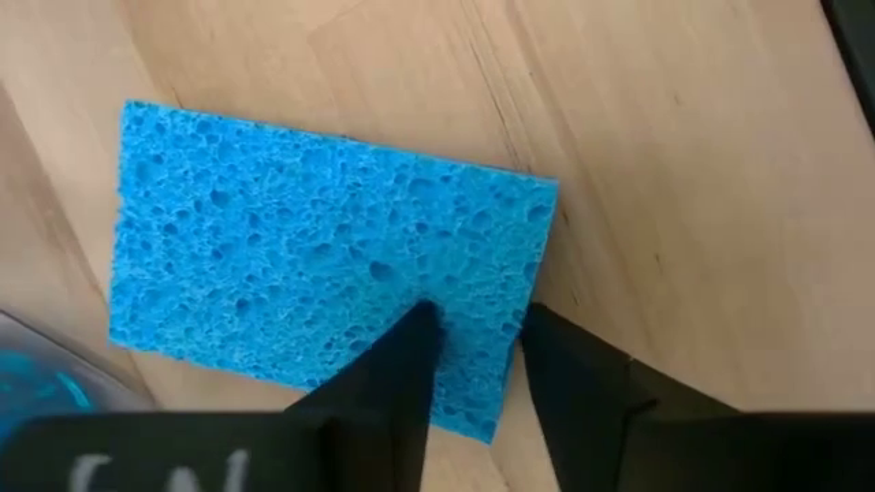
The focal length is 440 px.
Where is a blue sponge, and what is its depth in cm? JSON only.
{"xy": [293, 230], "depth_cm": 10.1}
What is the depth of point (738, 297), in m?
0.103
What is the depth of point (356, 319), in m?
0.102
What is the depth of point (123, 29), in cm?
12.1
